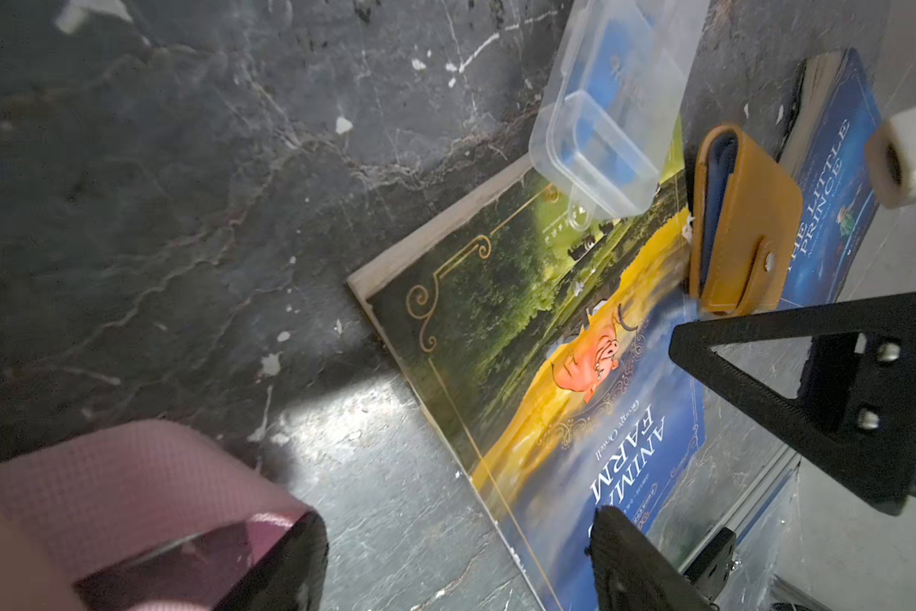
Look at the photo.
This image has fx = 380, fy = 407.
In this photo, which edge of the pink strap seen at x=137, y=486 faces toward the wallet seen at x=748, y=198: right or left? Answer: right
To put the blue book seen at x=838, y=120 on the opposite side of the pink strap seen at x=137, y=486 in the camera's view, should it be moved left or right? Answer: left
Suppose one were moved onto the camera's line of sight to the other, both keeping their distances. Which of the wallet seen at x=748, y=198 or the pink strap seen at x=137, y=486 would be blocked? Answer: the wallet
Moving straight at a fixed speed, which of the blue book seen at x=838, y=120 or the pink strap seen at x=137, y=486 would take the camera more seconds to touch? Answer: the blue book
